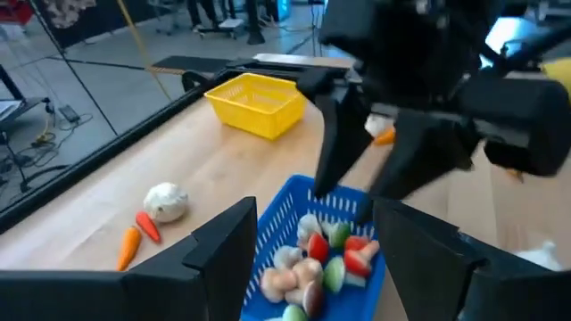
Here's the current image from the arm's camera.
Moving the center of a region of interest from the toy mushroom at (x=358, y=258) over to the garlic bulb at (x=165, y=203), is the horizontal move to the right or left?
left
If this photo were printed on clear film and viewed from the front, would the red carrot at (x=145, y=223) be on the right or left of the toy mushroom at (x=358, y=258)?
left
To centre the garlic bulb at (x=165, y=203) in a zoomed-in view, which direction should the view window pan, right or left?
left
On which side of the red carrot at (x=145, y=223), left or right as the camera sees it, should a brace go so it doesn't tip when the gripper pulls it sideways?
right
